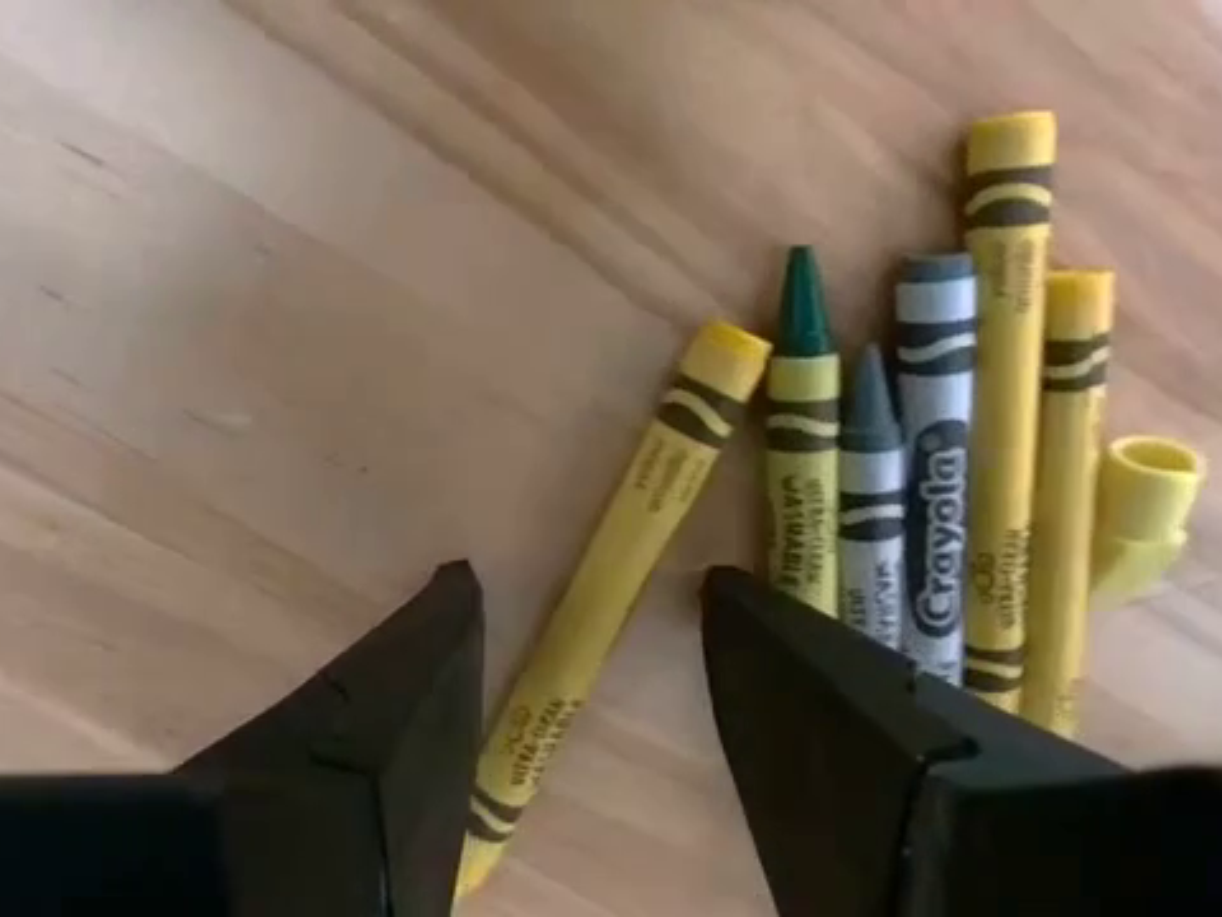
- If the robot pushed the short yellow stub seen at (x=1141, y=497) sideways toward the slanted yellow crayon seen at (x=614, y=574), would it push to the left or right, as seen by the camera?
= left
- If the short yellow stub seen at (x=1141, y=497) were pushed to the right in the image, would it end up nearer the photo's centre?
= no
